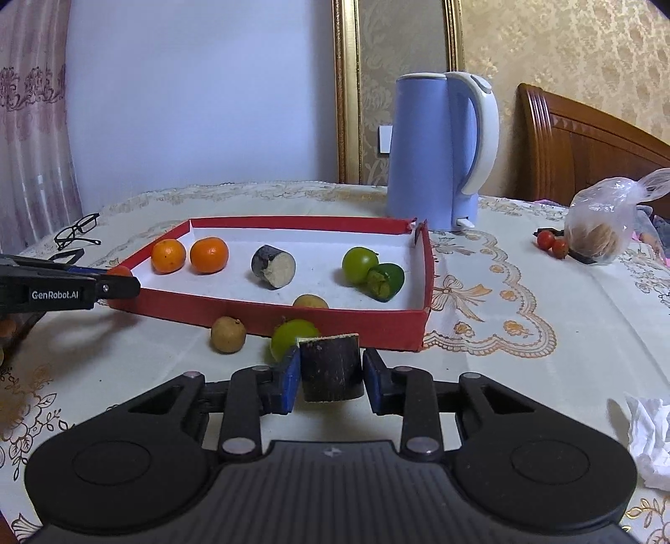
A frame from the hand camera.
Prompt: Determine the physical width of the small brown fruit. I need it in cm.
Response: 2.6 centimetres

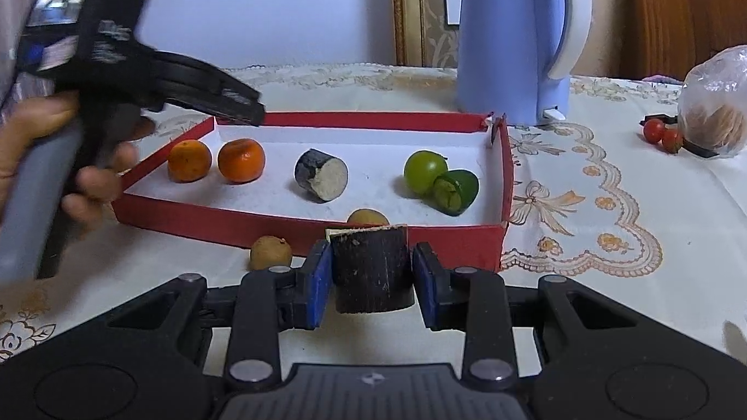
Prompt: Determine the physical width of the green fruit. I need it in cm.
Response: 3.6 centimetres

